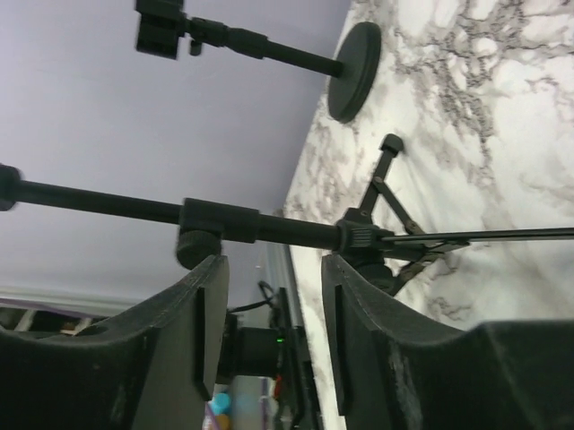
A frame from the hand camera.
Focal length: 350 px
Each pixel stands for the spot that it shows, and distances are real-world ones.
d(the point at [122, 290], the point at [10, 219])	25.5 cm
the point at [327, 44] range from camera	52.9 cm
camera range to the point at [552, 49]	16.8 cm
farther from camera (the point at [10, 219] vs the point at [283, 380])	the point at [10, 219]
far object the point at [97, 32] vs the point at [122, 290]	the point at [122, 290]
the point at [487, 180] camera range	19.4 cm
